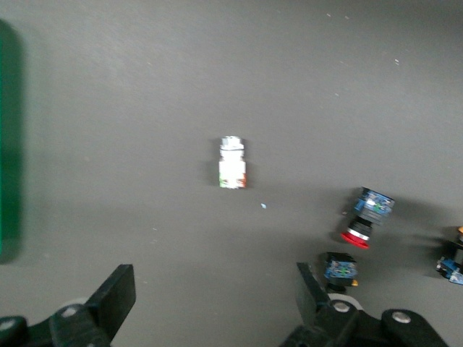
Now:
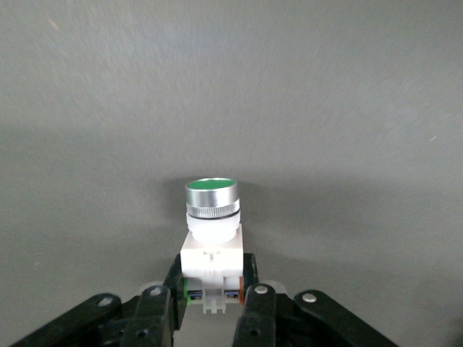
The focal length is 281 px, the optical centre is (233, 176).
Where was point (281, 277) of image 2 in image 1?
[255, 178]
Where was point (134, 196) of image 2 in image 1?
[186, 140]
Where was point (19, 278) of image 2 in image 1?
[132, 182]
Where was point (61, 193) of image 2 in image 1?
[152, 140]
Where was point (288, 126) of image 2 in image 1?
[255, 105]
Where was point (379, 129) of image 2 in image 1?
[297, 105]
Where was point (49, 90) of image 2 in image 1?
[147, 93]
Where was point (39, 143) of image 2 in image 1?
[142, 117]
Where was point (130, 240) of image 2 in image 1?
[184, 162]
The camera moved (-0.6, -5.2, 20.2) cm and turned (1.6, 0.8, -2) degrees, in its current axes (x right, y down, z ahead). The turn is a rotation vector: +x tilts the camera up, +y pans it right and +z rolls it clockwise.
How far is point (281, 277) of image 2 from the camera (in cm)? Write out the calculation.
Same point in image 1: (255, 178)
Lens distortion: small
With the camera's turn undone = (255, 178) rotated by (-1.6, -0.8, 2) degrees = (251, 187)
Disparity in y = 187 − 277 = -90 px
Pixels from centre = 187 − 176 = 11 px
Depth = (focal length × move down − pixels from centre × move ahead) / disparity = (281 × (-5.2) − 11 × 20.2) / (-90) = (-1461.2 − 222.2) / (-90) = -1683.4 / (-90) = 18.7 cm
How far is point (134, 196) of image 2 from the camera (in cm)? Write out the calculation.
Same point in image 1: (186, 140)
Lens distortion: small
With the camera's turn undone = (186, 140) rotated by (-1.6, -0.8, 2) degrees = (183, 146)
Disparity in y = 146 − 196 = -50 px
Pixels from centre = 146 − 176 = -30 px
Depth = (focal length × move down − pixels from centre × move ahead) / disparity = (281 × (-5.2) − (-30) × 20.2) / (-50) = (-1461.2 − (-606)) / (-50) = -855.2 / (-50) = 17.1 cm
